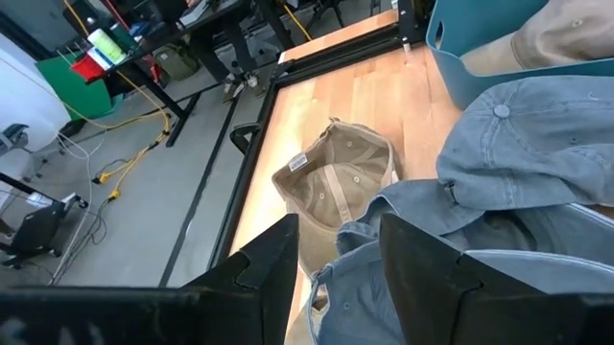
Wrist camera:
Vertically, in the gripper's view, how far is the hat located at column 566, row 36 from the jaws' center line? up: 8.6 centimetres
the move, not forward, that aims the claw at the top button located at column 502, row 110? right: 20.3 centimetres, then up: 0.7 centimetres
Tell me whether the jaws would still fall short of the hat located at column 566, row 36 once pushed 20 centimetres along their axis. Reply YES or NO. YES
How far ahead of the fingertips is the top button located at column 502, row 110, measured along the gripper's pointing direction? 25.1 centimetres
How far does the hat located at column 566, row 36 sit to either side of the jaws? right: 29.4 centimetres
